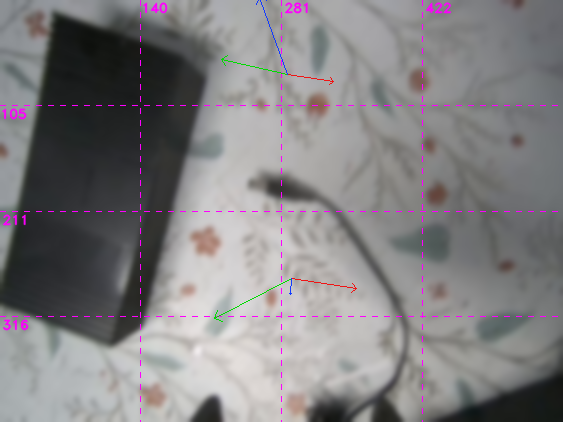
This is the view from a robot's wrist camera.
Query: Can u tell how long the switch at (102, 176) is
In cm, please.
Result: 13.8 cm
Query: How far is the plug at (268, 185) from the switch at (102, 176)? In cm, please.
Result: 8.1 cm
